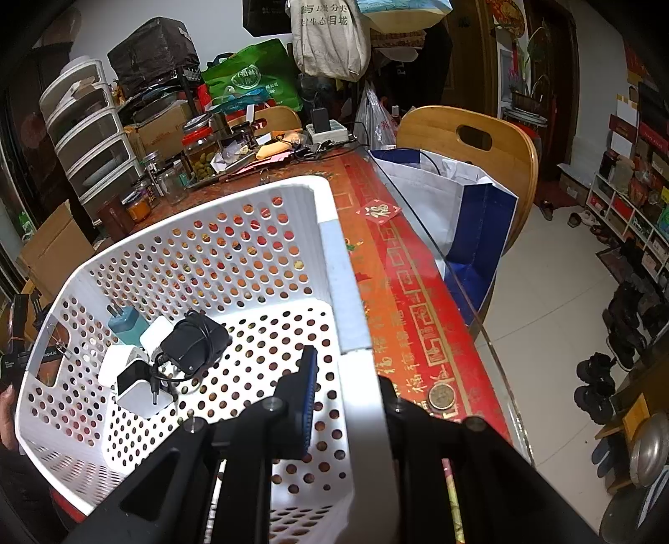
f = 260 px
how far away is the spot at pixel [163, 388] from the camera in this shot
190 mm
Find how much deeper the spot at pixel [397, 109] is than the spot at pixel [437, 431] in this image.
622 mm
Which is farther from the spot the photo was taken from, the spot at pixel [153, 100] or the spot at pixel [302, 156]?
The spot at pixel [153, 100]
Report the depth value at the spot at pixel [220, 402].
189 mm
Would the spot at pixel [302, 447] be more than 200 mm from the camera in this shot? Reply YES or NO.
NO
